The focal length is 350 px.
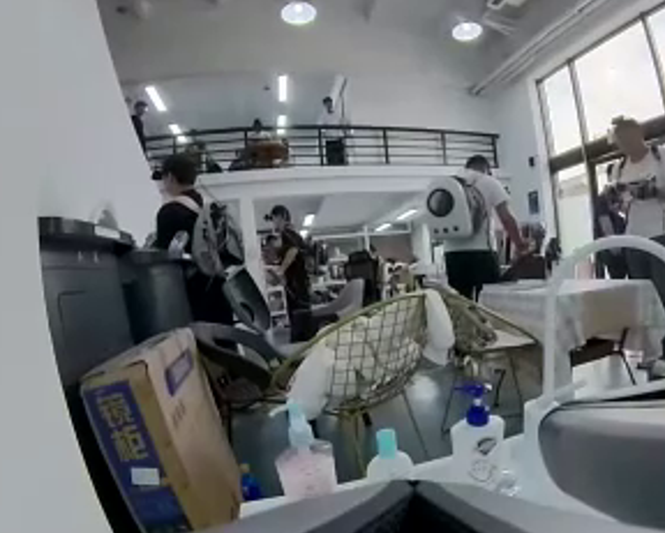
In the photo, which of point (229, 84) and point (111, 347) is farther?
point (229, 84)

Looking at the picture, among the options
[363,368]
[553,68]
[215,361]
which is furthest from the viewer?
[553,68]

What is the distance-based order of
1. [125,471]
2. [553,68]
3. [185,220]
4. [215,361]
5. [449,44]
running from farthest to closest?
1. [449,44]
2. [553,68]
3. [185,220]
4. [215,361]
5. [125,471]

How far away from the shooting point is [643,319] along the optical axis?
1.278m

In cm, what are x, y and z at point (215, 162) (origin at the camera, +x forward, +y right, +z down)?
(635.9, -212.5, -188.2)

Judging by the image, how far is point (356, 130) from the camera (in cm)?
669.4

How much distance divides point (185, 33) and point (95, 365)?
7.021 m

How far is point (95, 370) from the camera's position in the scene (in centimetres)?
75.3

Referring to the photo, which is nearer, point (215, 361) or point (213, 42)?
point (215, 361)

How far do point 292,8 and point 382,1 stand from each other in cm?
183.3

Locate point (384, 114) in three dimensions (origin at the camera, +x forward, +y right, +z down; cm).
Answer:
(675.9, 95.0, -305.9)

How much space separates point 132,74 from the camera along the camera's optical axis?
586.8 centimetres

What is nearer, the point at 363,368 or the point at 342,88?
the point at 363,368

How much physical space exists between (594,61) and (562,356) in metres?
6.481

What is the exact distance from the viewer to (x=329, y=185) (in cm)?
654.4

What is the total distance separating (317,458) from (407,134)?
7163mm

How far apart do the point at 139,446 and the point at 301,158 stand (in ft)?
21.347

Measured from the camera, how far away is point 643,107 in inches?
156.75

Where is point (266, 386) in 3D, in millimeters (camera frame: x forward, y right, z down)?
(1376, -276, 478)

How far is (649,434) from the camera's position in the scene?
2.33 inches

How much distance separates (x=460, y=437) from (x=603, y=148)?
6.528 metres

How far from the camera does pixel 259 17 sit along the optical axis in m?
5.965

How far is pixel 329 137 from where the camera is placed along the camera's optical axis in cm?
678.6
